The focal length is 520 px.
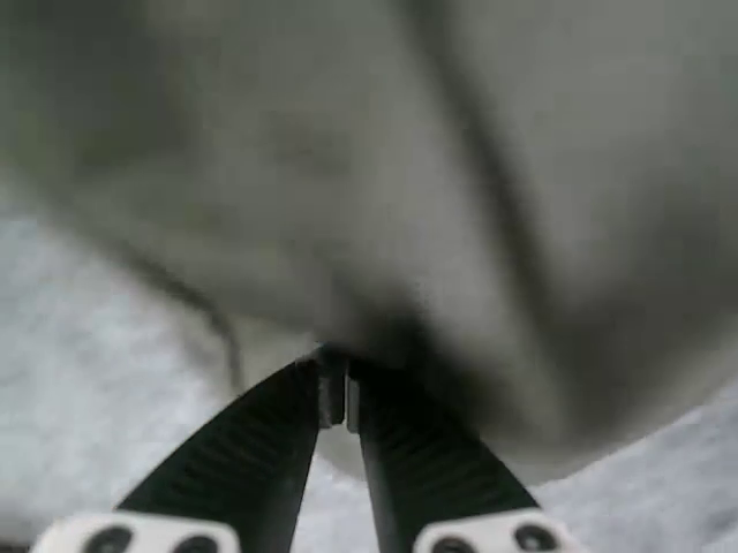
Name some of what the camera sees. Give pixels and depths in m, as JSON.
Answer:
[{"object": "olive cloth", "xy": [461, 173], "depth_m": 0.100}]

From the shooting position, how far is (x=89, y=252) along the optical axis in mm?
127

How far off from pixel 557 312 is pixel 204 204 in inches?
3.14

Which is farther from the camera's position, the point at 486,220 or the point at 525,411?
the point at 525,411

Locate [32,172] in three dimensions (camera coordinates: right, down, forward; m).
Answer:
(-0.077, -0.023, 0.116)

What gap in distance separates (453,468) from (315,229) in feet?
0.18

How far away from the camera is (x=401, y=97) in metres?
0.09

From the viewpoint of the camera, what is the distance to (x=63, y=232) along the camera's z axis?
12.4 cm

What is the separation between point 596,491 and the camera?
155mm

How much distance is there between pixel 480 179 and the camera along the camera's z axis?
0.330 ft

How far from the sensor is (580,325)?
0.380 feet

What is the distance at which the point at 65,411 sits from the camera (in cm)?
16.1

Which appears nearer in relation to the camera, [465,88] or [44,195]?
[465,88]

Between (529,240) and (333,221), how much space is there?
0.04 meters

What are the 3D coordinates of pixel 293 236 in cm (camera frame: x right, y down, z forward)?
(-1.9, -0.9, 11.2)

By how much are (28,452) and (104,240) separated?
0.327ft

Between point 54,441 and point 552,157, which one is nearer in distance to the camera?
point 552,157

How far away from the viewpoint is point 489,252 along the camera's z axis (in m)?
0.11
